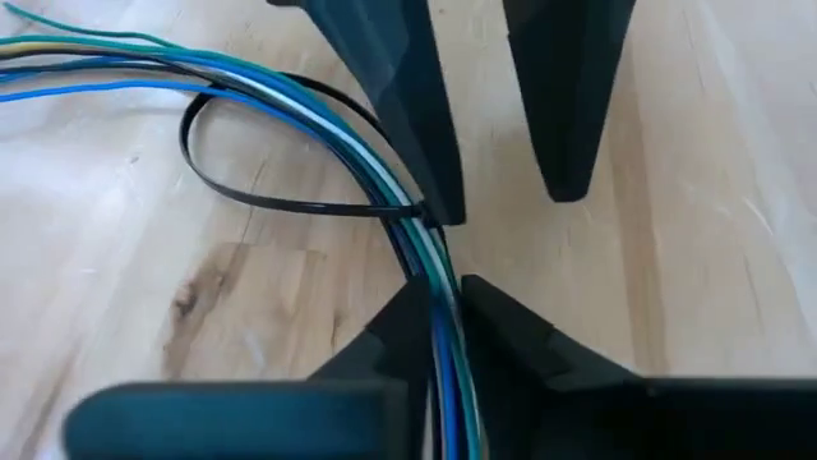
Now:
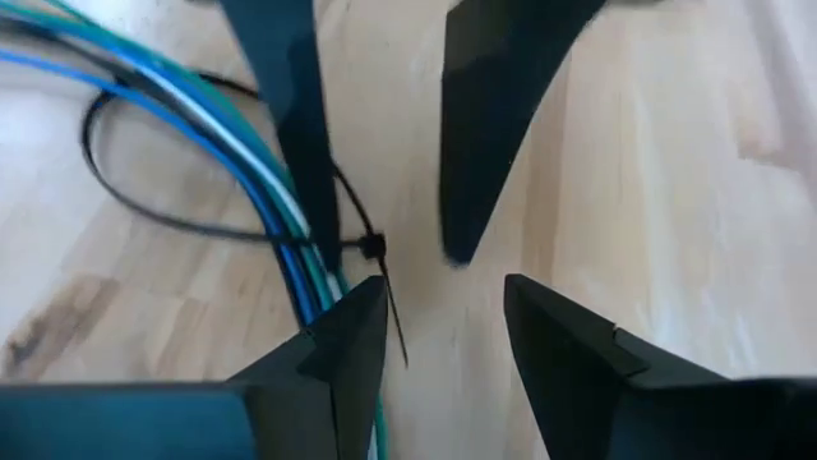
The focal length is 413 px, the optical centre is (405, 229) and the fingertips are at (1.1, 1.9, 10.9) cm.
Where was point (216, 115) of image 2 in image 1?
[304, 103]
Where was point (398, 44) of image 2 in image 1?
[452, 9]
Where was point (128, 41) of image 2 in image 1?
[213, 55]
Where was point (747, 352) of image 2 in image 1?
out of view
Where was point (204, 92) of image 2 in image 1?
[290, 86]
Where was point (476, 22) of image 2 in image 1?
out of view
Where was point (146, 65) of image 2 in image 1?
[234, 71]
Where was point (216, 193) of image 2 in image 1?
[312, 170]
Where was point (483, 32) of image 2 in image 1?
out of view
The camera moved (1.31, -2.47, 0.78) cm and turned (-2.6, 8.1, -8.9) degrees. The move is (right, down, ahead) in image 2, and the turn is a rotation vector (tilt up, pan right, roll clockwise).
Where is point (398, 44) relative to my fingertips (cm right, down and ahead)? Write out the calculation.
Same point in image 1: (452, 9)
Lens distortion: small
With the camera's turn undone = (452, 9) rotated by (2.6, -8.1, 8.9) degrees = (429, -7)
Parallax in y = -7 - 44 = -51 px
Pixels from centre = -7 - 229 = -236 px
Depth = (focal length * move down - pixels from centre * move ahead) / parallax = (413 * (-2.47) - (-236) * 0.78) / (-51) = (-1020.11 - (-184.08)) / (-51) = -836.03 / (-51) = 16.4 cm
Right of the camera = (x - centre x) * depth / focal length = (398 - 405) * 16.4 / 413 = -0.3 cm
Down from the camera = (y - centre y) * depth / focal length = (44 - 229) * 16.4 / 413 = -7.3 cm
Offset = (right, down, depth) - fingertips = (-0.3, -7.3, 16.4) - (1.1, 1.9, 10.9) = (-1.4, -9.2, 5.5) cm
If I closed now, would that point be between the fingertips? no
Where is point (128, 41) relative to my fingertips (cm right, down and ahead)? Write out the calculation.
Same point in image 1: (213, 55)
Lens distortion: small
With the camera's turn undone = (213, 55) rotated by (2.6, -8.1, 8.9) degrees = (166, -18)
Parallax in y = -18 - 41 = -59 px
Pixels from centre = -18 - 229 = -247 px
Depth = (focal length * move down - pixels from centre * move ahead) / parallax = (413 * (-2.47) - (-247) * 0.78) / (-59) = (-1020.11 - (-192.66)) / (-59) = -827.45 / (-59) = 14.0 cm
Right of the camera ~ -9.5 cm
Down from the camera ~ -6.5 cm
Offset = (right, down, depth) - fingertips = (-9.5, -6.5, 14.0) - (1.1, 1.9, 10.9) = (-10.6, -8.4, 3.1) cm
If I closed now, would that point be between the fingertips? no
